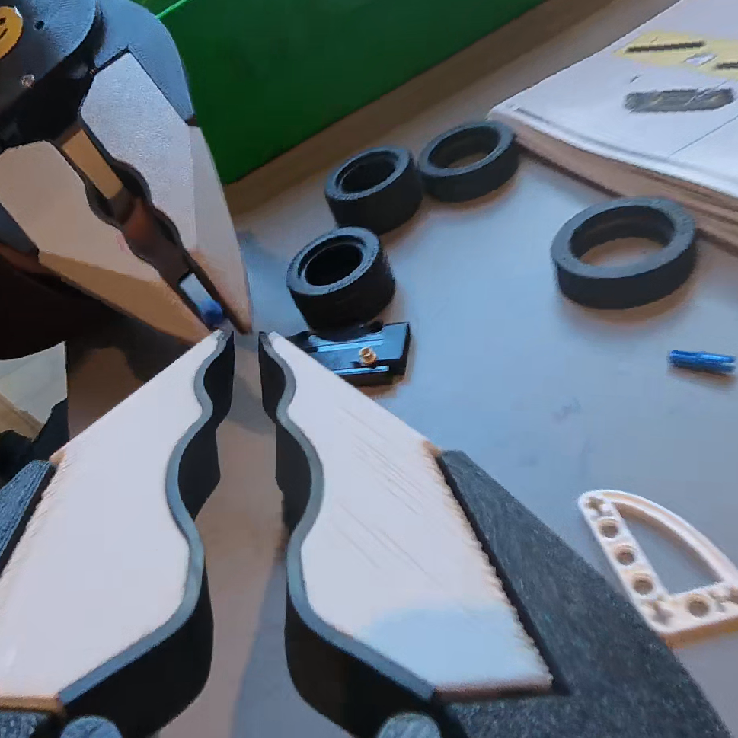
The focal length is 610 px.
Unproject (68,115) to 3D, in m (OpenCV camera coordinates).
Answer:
(-0.104, -0.087, 0.199)

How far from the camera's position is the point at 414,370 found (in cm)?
23.8

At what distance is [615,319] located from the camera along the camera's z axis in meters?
0.225

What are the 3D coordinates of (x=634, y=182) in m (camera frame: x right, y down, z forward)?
(0.093, -0.068, 0.253)

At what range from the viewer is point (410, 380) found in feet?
0.771

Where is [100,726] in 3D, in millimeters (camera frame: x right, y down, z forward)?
(-26, 35, 54)

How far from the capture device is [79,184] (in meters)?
0.173

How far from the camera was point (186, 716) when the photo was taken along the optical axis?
173 millimetres

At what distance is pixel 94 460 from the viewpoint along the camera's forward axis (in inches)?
3.47

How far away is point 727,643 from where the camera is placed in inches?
6.07

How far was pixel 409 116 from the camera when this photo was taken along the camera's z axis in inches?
14.39

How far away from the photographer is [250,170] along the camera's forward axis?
1.277 feet
